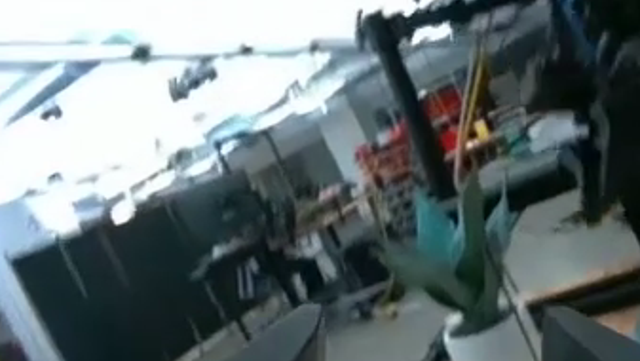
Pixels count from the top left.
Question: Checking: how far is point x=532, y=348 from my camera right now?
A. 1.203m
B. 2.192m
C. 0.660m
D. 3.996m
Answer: C. 0.660m

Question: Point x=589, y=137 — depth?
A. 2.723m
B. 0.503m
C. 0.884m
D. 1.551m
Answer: B. 0.503m

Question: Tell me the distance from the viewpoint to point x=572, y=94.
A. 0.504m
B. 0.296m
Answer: A. 0.504m

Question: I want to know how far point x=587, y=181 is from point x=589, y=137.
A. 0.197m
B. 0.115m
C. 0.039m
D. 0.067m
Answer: C. 0.039m

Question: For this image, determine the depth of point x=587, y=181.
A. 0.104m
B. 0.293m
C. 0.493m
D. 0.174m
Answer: C. 0.493m

